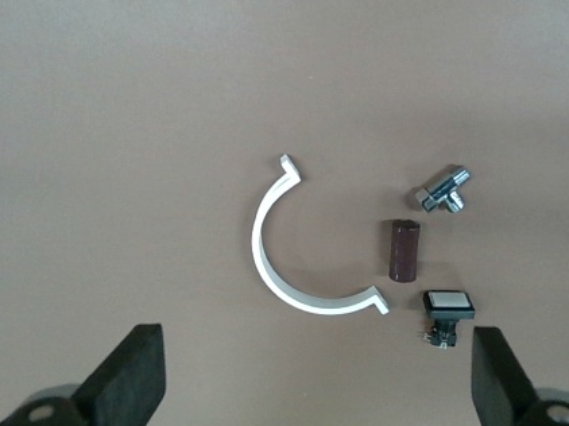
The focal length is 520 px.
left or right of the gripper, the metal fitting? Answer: right
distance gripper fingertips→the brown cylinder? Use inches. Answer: about 15.3 in
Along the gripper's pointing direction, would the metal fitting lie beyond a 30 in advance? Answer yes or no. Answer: no
